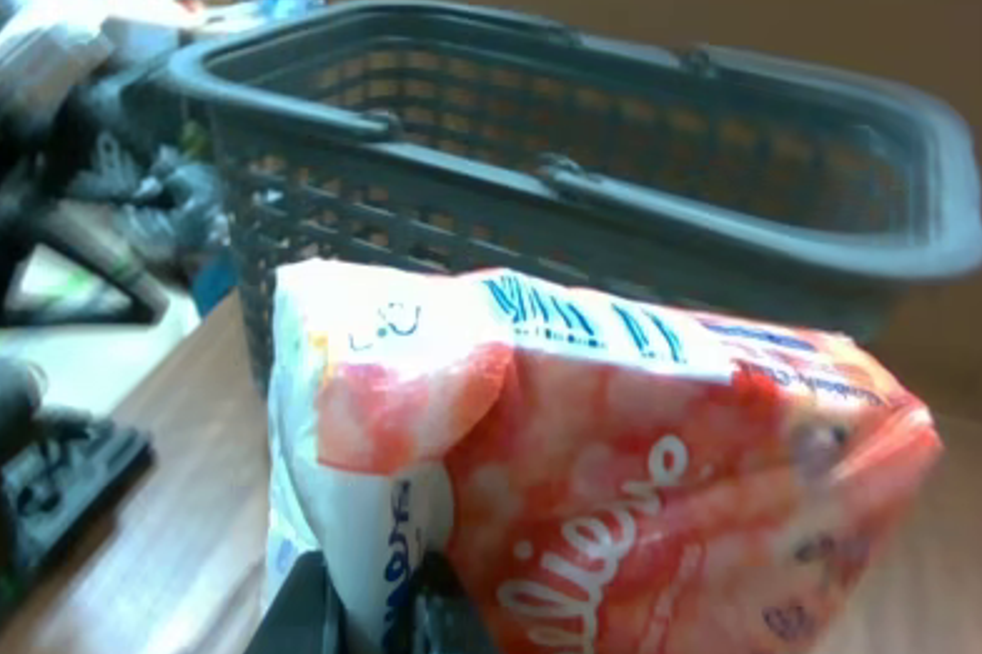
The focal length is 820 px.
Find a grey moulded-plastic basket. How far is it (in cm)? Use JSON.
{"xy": [392, 156], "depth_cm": 40.4}
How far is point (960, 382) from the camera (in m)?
0.727
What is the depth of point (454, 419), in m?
0.086
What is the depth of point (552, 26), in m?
0.634
